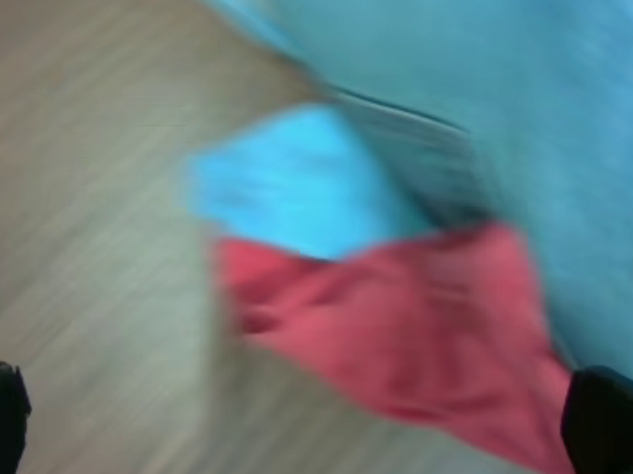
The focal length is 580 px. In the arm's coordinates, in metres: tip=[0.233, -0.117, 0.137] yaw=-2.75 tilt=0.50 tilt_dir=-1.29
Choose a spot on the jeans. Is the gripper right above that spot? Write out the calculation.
Jeans: at (578, 27)
Spot straight below the gripper: (275, 292)
Offset right in the image ≈ 0.136 m
Offset up in the image ≈ 0.118 m
Image right, in the arm's axes = (cos(yaw), sin(yaw)) = (cos(-2.75), sin(-2.75)) = (-0.924, -0.382)
Image up, in the arm's axes = (-sin(yaw), cos(yaw)) = (0.382, -0.924)
Move = offset right × image right + offset up × image up = 0.136 × (-0.924, -0.382) + 0.118 × (0.382, -0.924) = (-0.081, -0.161) m
Target = tip + move = (0.233, -0.117) + (-0.081, -0.161) = (0.152, -0.278) m
Length of the move = √((-0.081)² + (-0.161)²) = 0.180 m
Lined up (within 0.02 m)? 0.180 ≥ 0.02, so no
